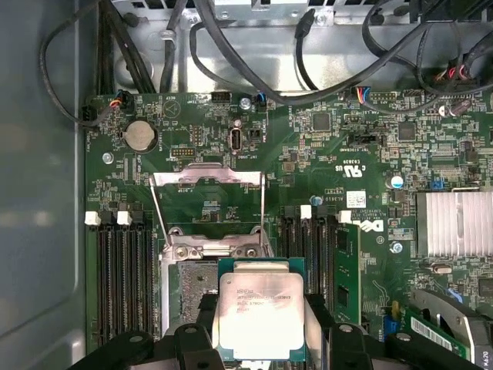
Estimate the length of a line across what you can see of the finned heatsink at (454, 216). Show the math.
Real span ≈ 4.1 cm
Endpoints: (454, 192), (454, 255)
Span in pixels = 255 - 192 = 63 px
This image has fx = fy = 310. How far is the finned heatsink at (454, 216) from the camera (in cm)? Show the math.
Distance = focal length · real span / span in pixels = 310 · 4.1 / 63 = 20.2 cm
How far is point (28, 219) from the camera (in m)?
0.158
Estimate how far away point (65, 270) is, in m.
0.189
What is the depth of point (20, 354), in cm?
15.2
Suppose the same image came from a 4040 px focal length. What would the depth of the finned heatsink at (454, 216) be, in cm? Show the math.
Distance = focal length · real span / span in pixels = 4040 · 4.1 / 63 = 262.9 cm
